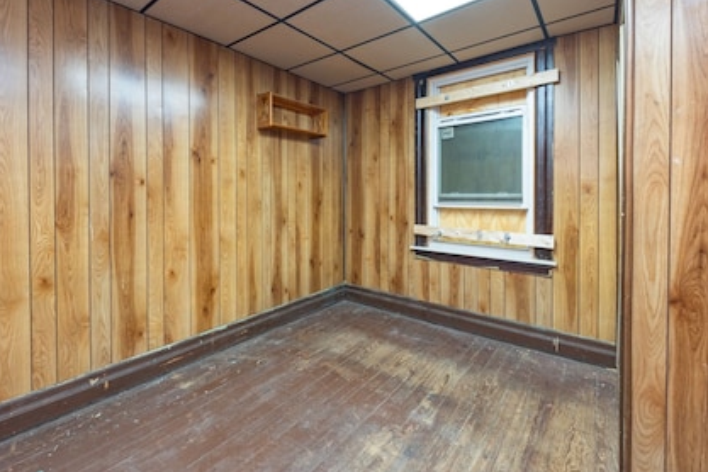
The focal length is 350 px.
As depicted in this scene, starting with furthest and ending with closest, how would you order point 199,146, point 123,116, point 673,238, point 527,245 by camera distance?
1. point 527,245
2. point 199,146
3. point 123,116
4. point 673,238

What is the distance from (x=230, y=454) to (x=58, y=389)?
98 centimetres

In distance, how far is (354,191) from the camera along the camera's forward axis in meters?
3.74

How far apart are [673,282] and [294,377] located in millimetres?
1849

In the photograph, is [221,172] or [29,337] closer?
[29,337]

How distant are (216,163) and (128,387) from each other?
4.99 ft

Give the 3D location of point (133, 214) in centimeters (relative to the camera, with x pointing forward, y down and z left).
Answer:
(196, -14, 135)

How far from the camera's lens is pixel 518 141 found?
286cm

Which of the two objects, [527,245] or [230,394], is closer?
[230,394]

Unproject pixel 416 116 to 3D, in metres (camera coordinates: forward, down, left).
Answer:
(3.26, -1.12, -0.53)

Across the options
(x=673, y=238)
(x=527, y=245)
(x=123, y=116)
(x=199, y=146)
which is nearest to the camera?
(x=673, y=238)

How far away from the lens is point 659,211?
1414 mm

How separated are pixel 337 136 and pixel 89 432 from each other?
305 cm

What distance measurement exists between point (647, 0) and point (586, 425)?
1.88 metres

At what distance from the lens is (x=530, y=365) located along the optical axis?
2.62 m

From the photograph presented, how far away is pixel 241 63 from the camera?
2563mm

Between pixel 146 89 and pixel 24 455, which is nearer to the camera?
pixel 24 455

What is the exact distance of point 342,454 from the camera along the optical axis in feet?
5.39

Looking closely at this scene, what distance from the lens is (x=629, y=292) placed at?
150 cm

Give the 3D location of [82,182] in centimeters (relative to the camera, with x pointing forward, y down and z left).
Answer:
(171, -30, 149)

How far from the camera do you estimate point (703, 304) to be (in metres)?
1.38

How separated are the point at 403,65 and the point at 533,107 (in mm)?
1048

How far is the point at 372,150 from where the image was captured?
357 cm
